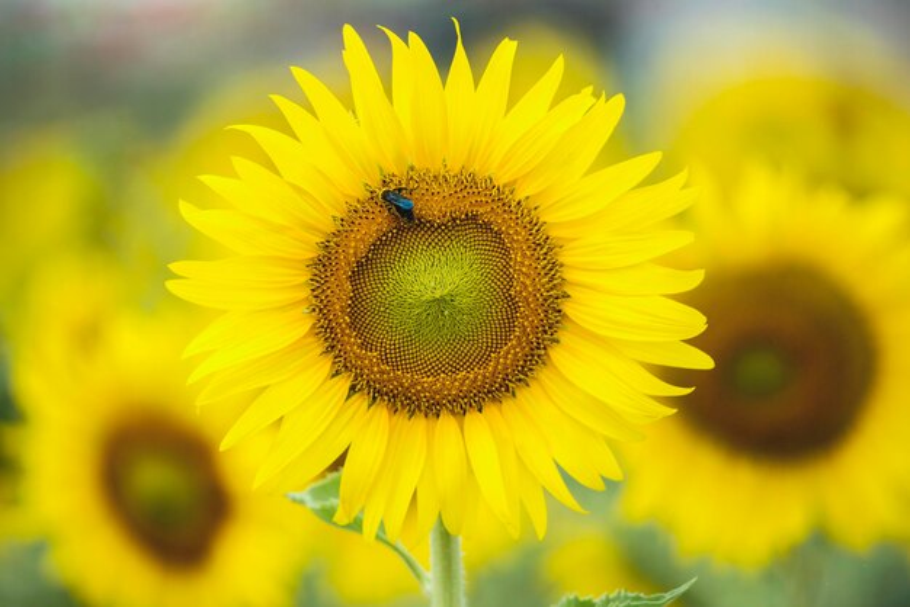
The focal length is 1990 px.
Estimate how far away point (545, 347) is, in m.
0.65
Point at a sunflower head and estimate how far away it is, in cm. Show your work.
Position in the image: (444, 294)
Edge pixels: (173, 267), (701, 320)
Size in the image = sqrt((701 - 173)**2 + (320 - 267)**2) = 531 px
Actual size ~ 17.0 cm
Depth = focal length * actual size / size in the image = 1990 * 17.0 / 531 = 63.7 cm
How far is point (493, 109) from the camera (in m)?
0.62
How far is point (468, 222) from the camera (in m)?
0.65
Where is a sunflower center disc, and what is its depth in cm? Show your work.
Position in the image: (438, 292)
Edge pixels: (319, 330), (554, 257)
Size in the image = sqrt((554 - 319)**2 + (330 - 257)**2) = 246 px
Actual size ~ 8.1 cm
Depth = focal length * actual size / size in the image = 1990 * 8.1 / 246 = 65.5 cm
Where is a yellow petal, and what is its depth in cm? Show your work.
Position in the image: (460, 105)
Edge pixels: (457, 21), (460, 167)
Size in the image = sqrt((460 - 457)**2 + (167 - 21)**2) = 146 px
Actual size ~ 4.6 cm
Depth = focal length * actual size / size in the image = 1990 * 4.6 / 146 = 62.7 cm
